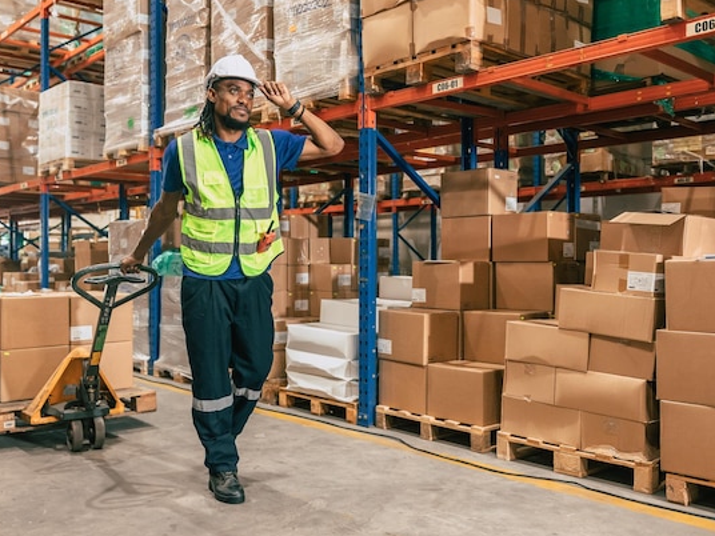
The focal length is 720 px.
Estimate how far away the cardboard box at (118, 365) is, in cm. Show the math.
Opposite edges: (116, 342), (116, 389)
Physical size ≈ 35.1 cm
Size in the image = 389 - 342 = 47 px
Distance from the camera = focal length · physical size / size in the image = 720 · 35.1 / 47 = 537.7 cm
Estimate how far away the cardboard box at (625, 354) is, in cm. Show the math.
Opposite edges: (589, 352), (655, 362)
Physical size ≈ 36.4 cm
Size in the image = √((655 - 589)² + (362 - 352)²) = 67 px
Distance from the camera = focal length · physical size / size in the image = 720 · 36.4 / 67 = 391.2 cm
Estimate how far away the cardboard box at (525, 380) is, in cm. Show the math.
Opposite edges: (503, 378), (555, 386)
Physical size ≈ 31.1 cm
Size in the image = √((555 - 503)² + (386 - 378)²) = 53 px
Distance from the camera = focal length · physical size / size in the image = 720 · 31.1 / 53 = 422.5 cm
